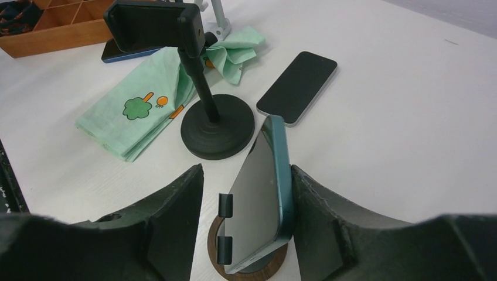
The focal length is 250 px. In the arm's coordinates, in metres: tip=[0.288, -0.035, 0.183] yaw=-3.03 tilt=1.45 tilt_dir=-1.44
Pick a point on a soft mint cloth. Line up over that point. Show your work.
Soft mint cloth: pixel (125, 120)
Where the gripper would land: (248, 186)
Gap right in the image ≈ -0.218 m
Gap up in the image ≈ 0.181 m
Image right, in the arm's axes = (cos(yaw), sin(yaw)) = (cos(-3.03), sin(-3.03)) = (-0.994, -0.111)
Image up, in the arm's axes = (-sin(yaw), cos(yaw)) = (0.111, -0.994)
Move = gap right · image right + gap up · image up = -0.218 · (-0.994, -0.111) + 0.181 · (0.111, -0.994) = (0.237, -0.156) m
New position = tip + move = (0.288, -0.035) + (0.237, -0.156) = (0.525, -0.191) m
Distance to move = √(0.237² + (-0.156)²) = 0.284 m
Already lined up (within 0.02 m)? 0.284 ≥ 0.02, so no
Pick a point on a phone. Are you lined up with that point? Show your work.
Phone: pixel (290, 96)
Where the gripper would land: (248, 186)
Gap right in the image ≈ 0.051 m
Gap up in the image ≈ 0.203 m
Image right, in the arm's axes = (cos(yaw), sin(yaw)) = (cos(-3.03), sin(-3.03)) = (-0.994, -0.111)
Image up, in the arm's axes = (-sin(yaw), cos(yaw)) = (0.111, -0.994)
Move = gap right · image right + gap up · image up = 0.051 · (-0.994, -0.111) + 0.203 · (0.111, -0.994) = (-0.028, -0.207) m
New position = tip + move = (0.288, -0.035) + (-0.028, -0.207) = (0.260, -0.242) m
Distance to move = √((-0.028)² + (-0.207)²) = 0.209 m
Lined up (within 0.02 m)? 0.209 ≥ 0.02, so no
